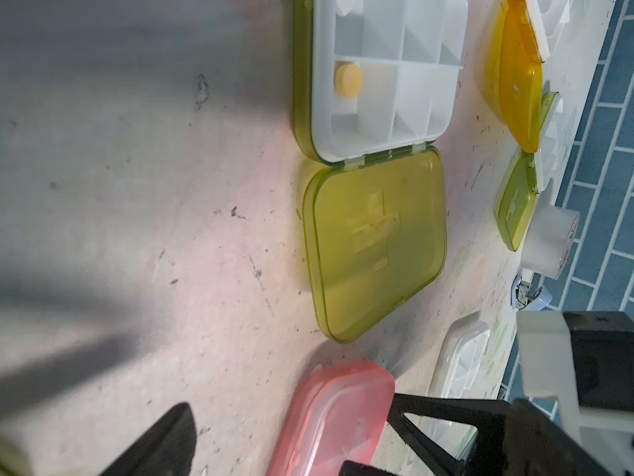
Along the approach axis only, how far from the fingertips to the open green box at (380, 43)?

3.1 inches

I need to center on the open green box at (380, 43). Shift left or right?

right

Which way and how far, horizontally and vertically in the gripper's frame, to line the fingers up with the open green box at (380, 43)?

0.4 inches right; 3.3 inches up

